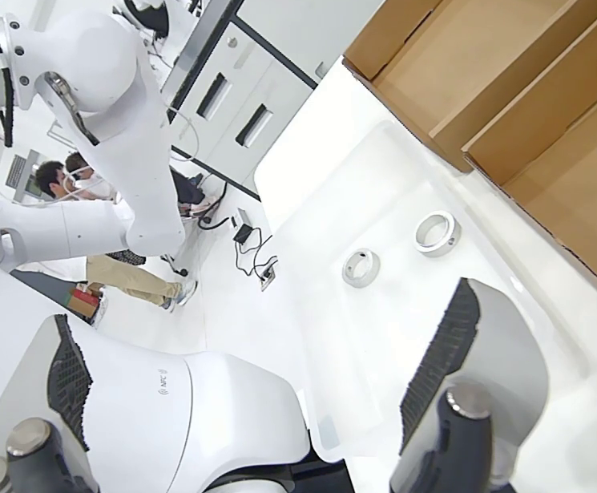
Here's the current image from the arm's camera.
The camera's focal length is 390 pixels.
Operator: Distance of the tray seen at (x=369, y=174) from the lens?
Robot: 46.5 cm
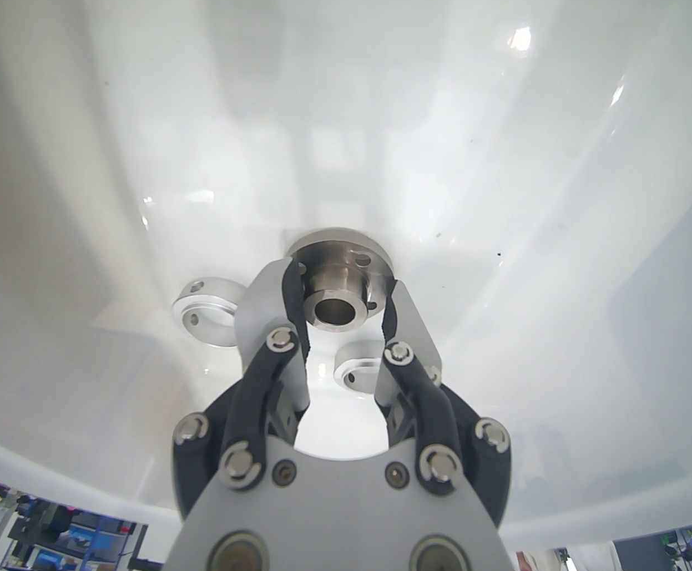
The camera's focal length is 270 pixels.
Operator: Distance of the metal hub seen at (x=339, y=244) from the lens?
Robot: 11.5 cm
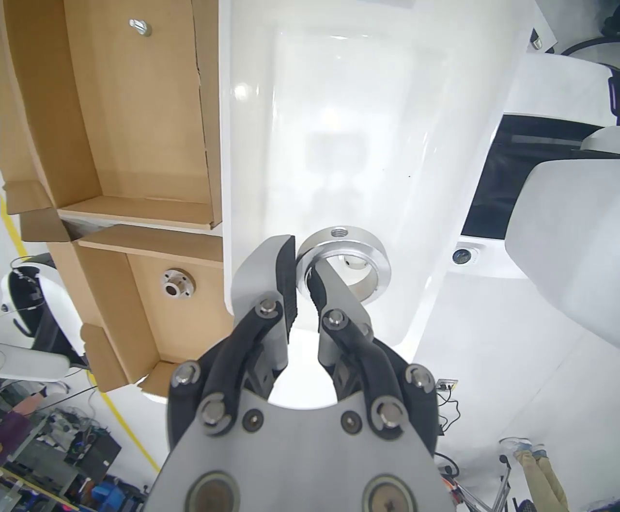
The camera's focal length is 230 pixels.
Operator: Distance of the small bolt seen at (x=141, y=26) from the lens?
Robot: 21.3 cm
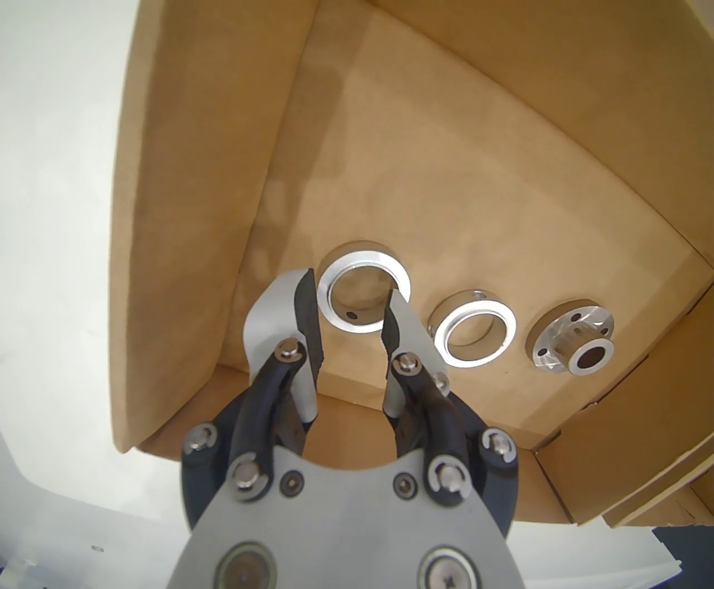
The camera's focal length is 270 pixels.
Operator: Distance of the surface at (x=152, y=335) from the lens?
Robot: 9.5 cm
